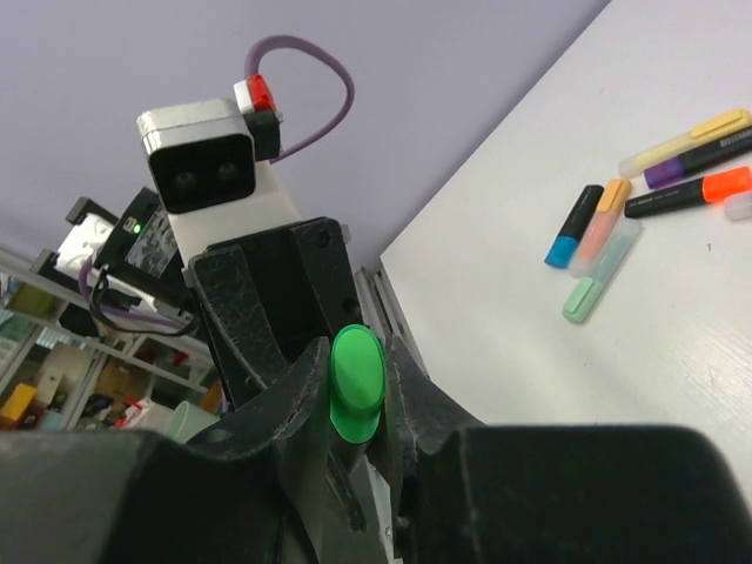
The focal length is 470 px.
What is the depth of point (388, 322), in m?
0.714
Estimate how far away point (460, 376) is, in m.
0.544
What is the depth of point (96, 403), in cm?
199.1
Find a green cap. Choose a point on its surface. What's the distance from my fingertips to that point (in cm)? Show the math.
Where the fingertips would meet: pixel (362, 345), depth: about 14.9 cm
Green cap: pixel (355, 377), depth: about 13.0 cm
Forward = object depth - fingertip depth = 13.0 - 14.9 = -1.9 cm
Right of the fingertips: about -0.1 cm
Down from the fingertips: about 0.7 cm
Straight-line distance = sqrt(forward^2 + right^2 + down^2) = sqrt((-1.9)^2 + (-0.1)^2 + 0.7^2) = 2.0 cm
